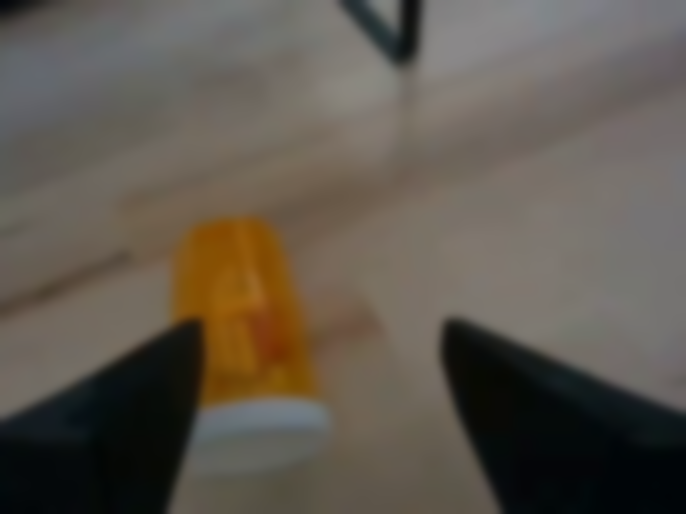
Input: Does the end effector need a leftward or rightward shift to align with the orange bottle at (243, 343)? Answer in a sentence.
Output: Horizontally, the orange bottle at (243, 343) is offset from the gripper to the left.
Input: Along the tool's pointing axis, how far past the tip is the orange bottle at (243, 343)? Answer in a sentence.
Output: Measured along the approach axis, the fingertips are short of the orange bottle at (243, 343) by 1.7 cm.
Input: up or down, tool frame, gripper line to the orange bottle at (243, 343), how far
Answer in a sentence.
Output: Aligning the fingers with the orange bottle at (243, 343), as seen in the wrist camera, takes a vertical move of 1.0 cm down.
